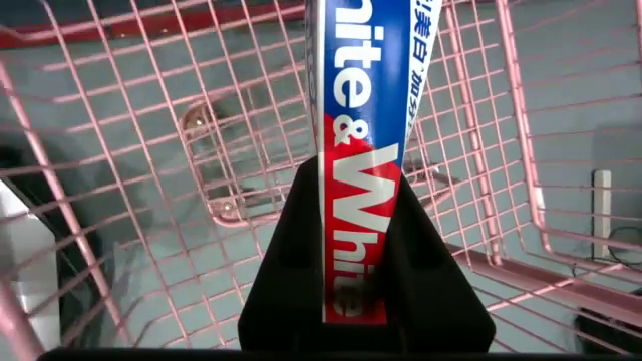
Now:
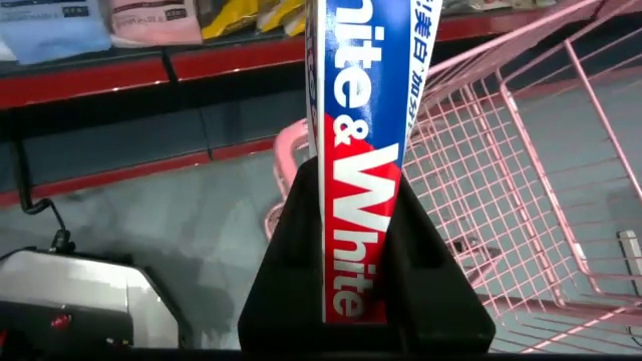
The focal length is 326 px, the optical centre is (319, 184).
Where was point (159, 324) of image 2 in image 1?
[23, 234]
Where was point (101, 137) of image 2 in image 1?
out of view
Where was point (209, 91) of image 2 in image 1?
out of view
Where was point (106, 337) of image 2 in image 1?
out of view
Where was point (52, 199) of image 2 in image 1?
out of view
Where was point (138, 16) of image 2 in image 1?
out of view
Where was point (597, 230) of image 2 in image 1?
[572, 164]
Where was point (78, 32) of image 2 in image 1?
out of view
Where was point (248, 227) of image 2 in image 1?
[166, 126]
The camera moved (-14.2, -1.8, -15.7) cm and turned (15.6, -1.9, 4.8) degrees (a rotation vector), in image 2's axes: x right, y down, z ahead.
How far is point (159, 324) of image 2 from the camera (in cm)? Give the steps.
Match in image 1: (23, 234)
Lens distortion: small
Corrected for the turn = (23, 234) rotated by (-15.6, 1.9, -4.8) degrees = (25, 355)
Parallax in x = 25 - 159 = -134 px
Pixels from centre = 25 - 319 = -294 px
Depth = (focal length × move right - pixels from centre × move ahead) / parallax = (326 × (-14.2) - (-294) × (-15.7)) / (-134) = (-4629.2 - 4615.8) / (-134) = -9245 / (-134) = 69.0 cm
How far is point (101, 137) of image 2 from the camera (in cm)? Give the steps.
Match in image 1: out of view, so can't triangulate
Estimated depth ≈ 84.9 cm
